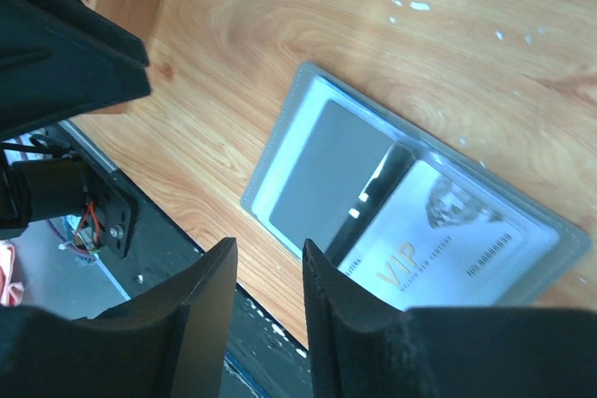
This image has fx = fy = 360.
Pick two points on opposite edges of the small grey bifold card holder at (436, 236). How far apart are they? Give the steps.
Real span ≈ 15.7 cm
Opposite edges: (270, 139), (534, 298)
Span in the image = sqrt((534 - 270)^2 + (298 - 139)^2) = 308 px
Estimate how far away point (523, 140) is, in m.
0.15
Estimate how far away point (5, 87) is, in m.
0.13
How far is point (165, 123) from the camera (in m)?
0.30
